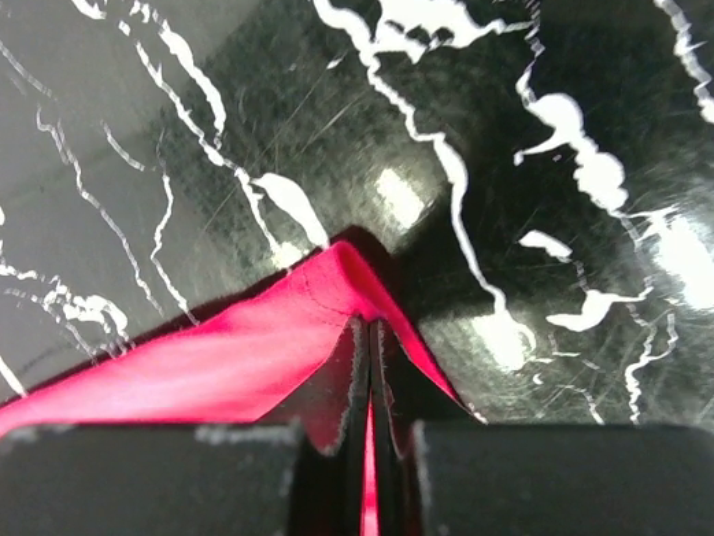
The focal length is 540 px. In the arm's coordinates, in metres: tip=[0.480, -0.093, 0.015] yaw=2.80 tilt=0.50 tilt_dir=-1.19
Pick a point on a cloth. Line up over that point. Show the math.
Cloth: at (222, 370)
Where the gripper would land: (375, 318)
Offset right in the image ≈ -0.055 m
Offset up in the image ≈ -0.033 m
Image right, in the arm's axes = (cos(yaw), sin(yaw)) = (cos(2.80), sin(2.80)) = (-0.942, 0.335)
Image up, in the arm's axes = (-sin(yaw), cos(yaw)) = (-0.335, -0.942)
Move = offset right · image right + offset up · image up = -0.055 · (-0.942, 0.335) + (-0.033) · (-0.335, -0.942) = (0.063, 0.013) m
Goal = tip + move = (0.480, -0.093) + (0.063, 0.013) = (0.543, -0.080) m
Length of the move = √(0.063² + 0.013²) = 0.064 m
Lined up to begin with (within 0.02 m)? 0.064 ≥ 0.02, so no
